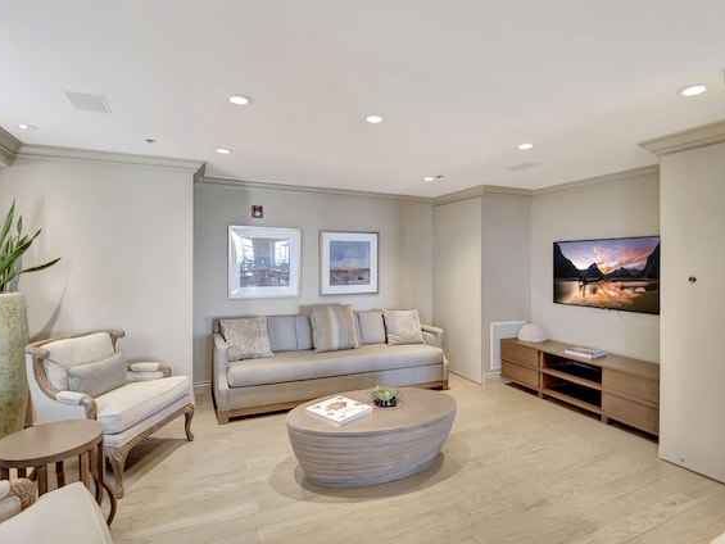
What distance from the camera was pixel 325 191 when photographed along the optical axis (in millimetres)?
4987

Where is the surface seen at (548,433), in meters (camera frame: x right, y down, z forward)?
(1.63, 1.41, 3.49)

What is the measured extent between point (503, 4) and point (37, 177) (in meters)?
3.71

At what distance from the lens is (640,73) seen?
1.99m

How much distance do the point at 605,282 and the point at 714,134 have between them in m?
1.88

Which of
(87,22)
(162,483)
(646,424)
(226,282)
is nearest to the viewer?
(87,22)

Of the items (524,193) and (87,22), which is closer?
(87,22)

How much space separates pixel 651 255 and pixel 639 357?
0.99 m

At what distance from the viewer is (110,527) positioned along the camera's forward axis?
2176 mm

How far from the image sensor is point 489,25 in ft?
5.19

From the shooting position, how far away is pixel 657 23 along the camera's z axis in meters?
1.59

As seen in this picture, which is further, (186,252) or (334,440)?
(186,252)

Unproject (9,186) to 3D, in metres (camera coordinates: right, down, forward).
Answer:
(-2.88, -0.70, 3.19)

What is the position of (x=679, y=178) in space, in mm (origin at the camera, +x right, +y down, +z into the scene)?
(2268, -667, 2859)

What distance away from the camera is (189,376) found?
3.65 metres

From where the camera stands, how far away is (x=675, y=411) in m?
2.92

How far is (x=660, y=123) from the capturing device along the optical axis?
8.74 ft

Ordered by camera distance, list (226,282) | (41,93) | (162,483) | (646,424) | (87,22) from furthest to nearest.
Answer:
(226,282)
(646,424)
(162,483)
(41,93)
(87,22)

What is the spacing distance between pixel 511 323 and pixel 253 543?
3.88 m

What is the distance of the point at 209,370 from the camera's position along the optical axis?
447 cm

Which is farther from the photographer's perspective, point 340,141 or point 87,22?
point 340,141

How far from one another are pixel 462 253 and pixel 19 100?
14.4 ft

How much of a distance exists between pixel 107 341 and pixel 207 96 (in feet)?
7.23
